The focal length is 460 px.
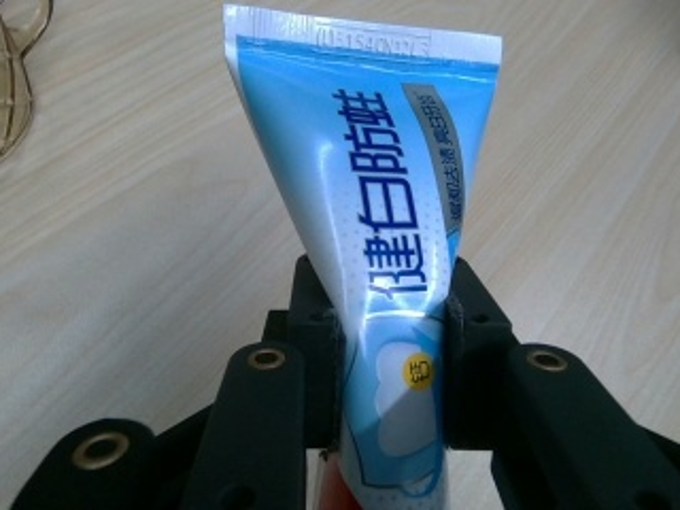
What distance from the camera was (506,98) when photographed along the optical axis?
0.238 m

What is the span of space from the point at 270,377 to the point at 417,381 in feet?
0.093

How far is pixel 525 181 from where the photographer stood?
0.220 m

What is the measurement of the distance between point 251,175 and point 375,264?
119 mm

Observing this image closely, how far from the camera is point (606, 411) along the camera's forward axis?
0.060m

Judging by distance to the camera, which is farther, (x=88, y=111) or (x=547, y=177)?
(x=547, y=177)

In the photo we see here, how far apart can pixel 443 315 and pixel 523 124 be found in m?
0.185

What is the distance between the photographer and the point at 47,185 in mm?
168

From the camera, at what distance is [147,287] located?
162 millimetres

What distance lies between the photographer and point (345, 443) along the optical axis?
3.23 inches

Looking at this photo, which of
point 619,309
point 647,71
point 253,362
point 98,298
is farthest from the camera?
point 647,71

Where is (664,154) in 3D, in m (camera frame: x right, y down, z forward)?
(0.177, -0.055, 0.250)

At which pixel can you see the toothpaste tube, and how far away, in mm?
[381, 192], 85 mm

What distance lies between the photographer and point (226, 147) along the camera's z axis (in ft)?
0.626

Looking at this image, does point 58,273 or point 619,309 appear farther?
point 619,309

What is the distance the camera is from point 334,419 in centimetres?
8.2

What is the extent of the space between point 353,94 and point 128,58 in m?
0.153

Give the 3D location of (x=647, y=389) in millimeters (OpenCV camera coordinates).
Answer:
(128, 56, 192)
